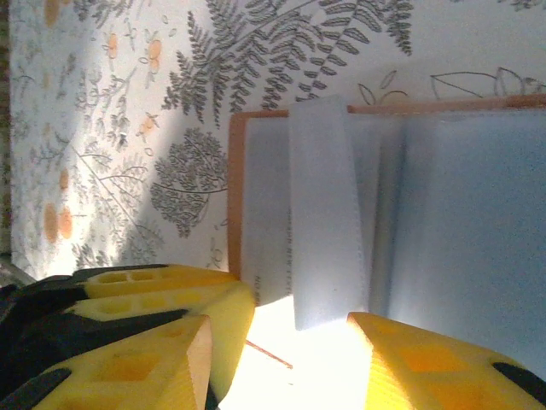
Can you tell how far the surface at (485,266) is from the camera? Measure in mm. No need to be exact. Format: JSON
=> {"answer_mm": 89}
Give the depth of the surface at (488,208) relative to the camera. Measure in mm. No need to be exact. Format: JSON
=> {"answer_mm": 89}
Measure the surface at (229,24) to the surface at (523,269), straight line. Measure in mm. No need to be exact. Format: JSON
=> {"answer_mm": 152}
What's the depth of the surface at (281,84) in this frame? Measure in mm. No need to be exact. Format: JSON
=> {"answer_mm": 139}
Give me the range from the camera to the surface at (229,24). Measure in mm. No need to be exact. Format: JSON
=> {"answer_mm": 158}
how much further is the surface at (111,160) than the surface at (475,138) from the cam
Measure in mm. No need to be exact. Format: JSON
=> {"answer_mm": 146}
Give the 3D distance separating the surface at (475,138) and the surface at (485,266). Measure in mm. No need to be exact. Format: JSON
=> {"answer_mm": 35}
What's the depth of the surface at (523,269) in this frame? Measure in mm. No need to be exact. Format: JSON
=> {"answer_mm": 82}
